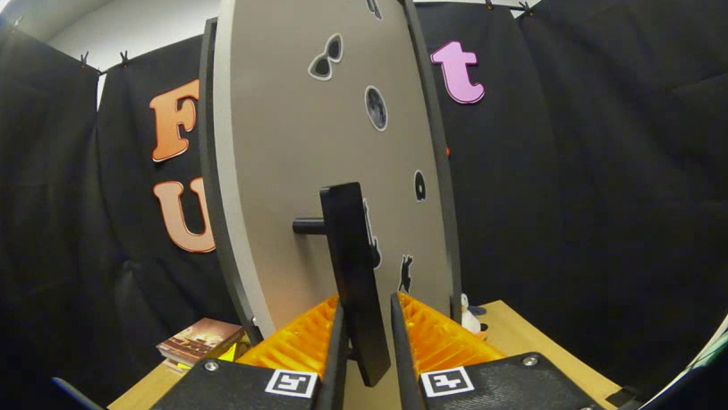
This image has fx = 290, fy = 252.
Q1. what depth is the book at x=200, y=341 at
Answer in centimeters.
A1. around 63.4 centimeters

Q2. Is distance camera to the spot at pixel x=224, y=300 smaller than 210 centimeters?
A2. yes

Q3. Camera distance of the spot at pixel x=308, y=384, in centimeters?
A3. around 6.9 centimeters

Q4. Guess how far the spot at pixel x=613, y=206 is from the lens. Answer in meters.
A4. around 0.696 meters

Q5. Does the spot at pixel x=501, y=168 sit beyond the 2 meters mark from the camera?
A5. no

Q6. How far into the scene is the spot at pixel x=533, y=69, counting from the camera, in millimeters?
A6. around 856 millimeters

